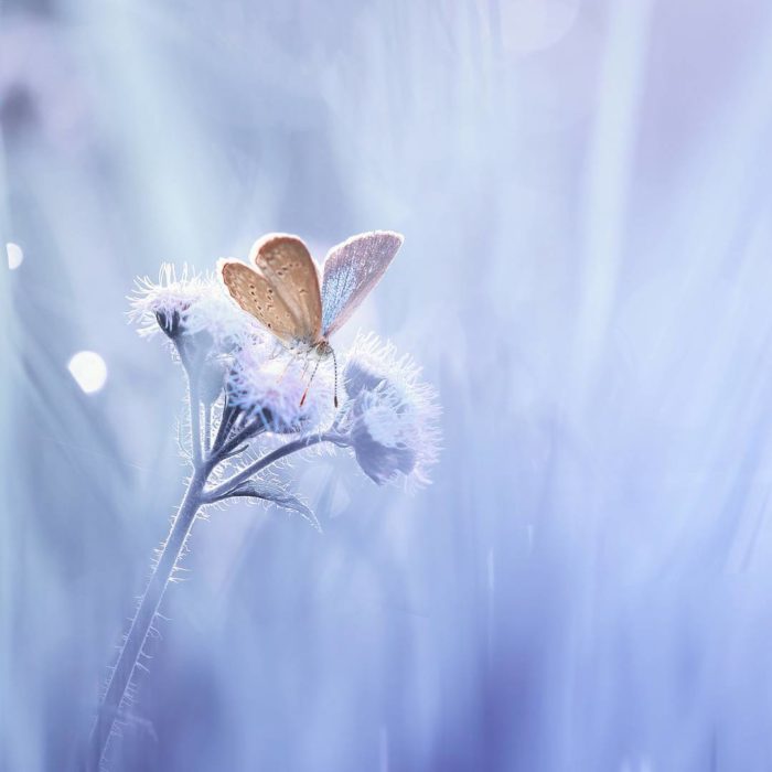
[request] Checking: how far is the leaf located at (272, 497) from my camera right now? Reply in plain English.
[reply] From the viewpoint of this photo, the leaf located at (272, 497) is 0.102 metres away.
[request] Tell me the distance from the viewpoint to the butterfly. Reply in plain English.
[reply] In camera coordinates, the butterfly has a depth of 0.104 metres.
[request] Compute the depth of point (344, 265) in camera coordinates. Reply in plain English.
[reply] From where the picture was taken, point (344, 265) is about 0.106 metres away.
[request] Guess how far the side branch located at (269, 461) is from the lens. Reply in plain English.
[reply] The side branch located at (269, 461) lies at roughly 0.108 metres from the camera.
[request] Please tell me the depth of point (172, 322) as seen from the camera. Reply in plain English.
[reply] Along the camera's viewing axis, point (172, 322) is 0.113 metres out.
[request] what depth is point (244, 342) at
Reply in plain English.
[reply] Point (244, 342) lies at roughly 0.111 metres from the camera.
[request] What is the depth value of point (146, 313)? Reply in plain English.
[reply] In camera coordinates, point (146, 313) has a depth of 0.113 metres.
